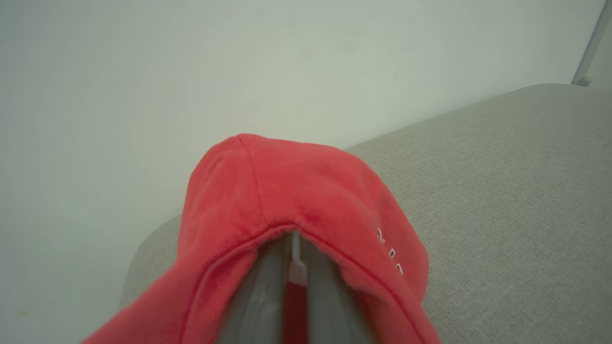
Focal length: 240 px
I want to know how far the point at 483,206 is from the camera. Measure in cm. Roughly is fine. 23 centimeters
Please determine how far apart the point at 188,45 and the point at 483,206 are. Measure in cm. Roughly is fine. 40 centimeters
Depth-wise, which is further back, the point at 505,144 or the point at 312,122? The point at 312,122
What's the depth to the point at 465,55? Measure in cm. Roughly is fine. 48 centimeters
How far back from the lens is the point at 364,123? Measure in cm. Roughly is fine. 48 centimeters
